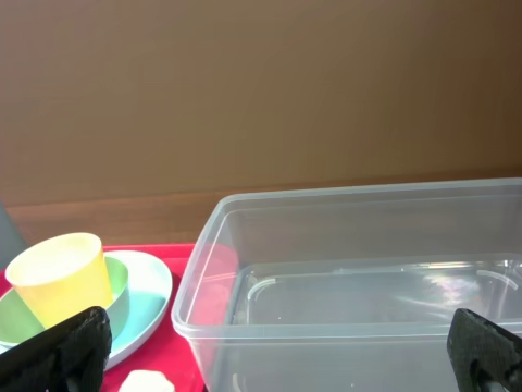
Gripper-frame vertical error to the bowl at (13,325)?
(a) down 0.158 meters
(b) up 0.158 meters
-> a
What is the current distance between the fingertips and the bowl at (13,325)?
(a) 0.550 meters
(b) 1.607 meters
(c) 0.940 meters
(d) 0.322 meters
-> d
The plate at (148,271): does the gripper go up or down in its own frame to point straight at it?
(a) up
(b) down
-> b
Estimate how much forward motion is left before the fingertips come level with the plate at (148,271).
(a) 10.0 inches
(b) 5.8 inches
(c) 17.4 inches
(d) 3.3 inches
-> a
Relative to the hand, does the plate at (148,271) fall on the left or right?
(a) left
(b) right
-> a
